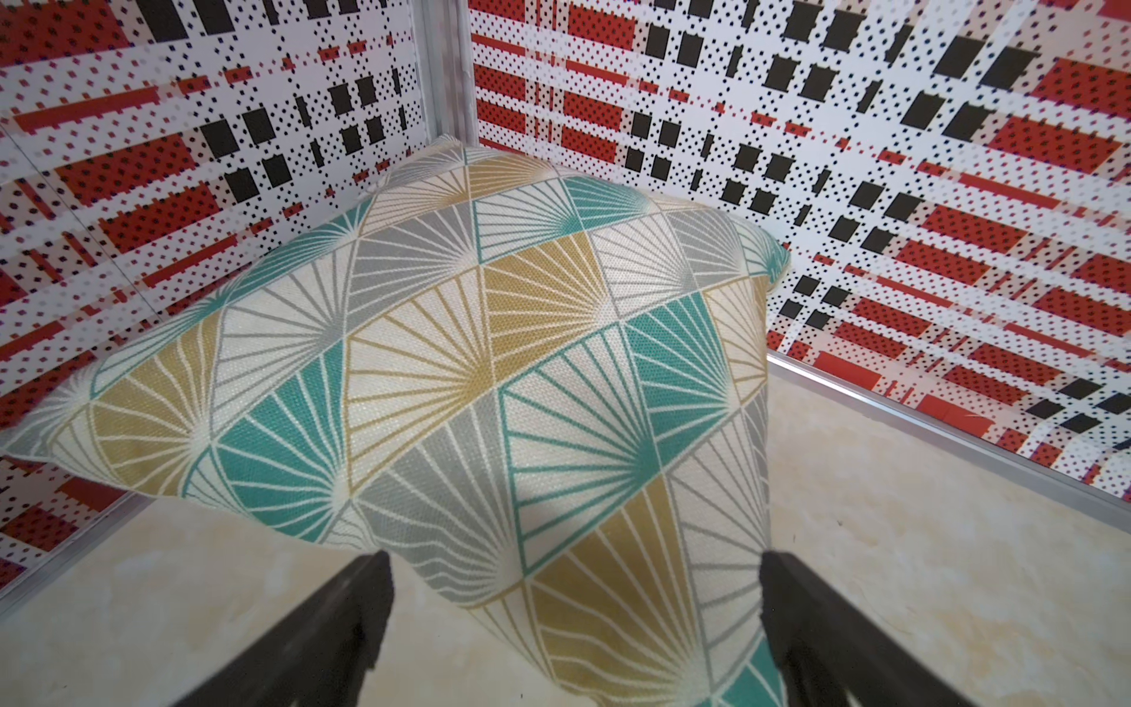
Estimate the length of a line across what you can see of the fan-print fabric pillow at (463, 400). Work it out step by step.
Real size: about 26.2 cm
Opposite edges: (399, 553), (561, 168)
Size in the image = sqrt((561 - 399)^2 + (553 - 168)^2) = 418 px
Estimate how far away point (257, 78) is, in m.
0.303
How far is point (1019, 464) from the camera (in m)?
0.415
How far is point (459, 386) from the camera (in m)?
0.180
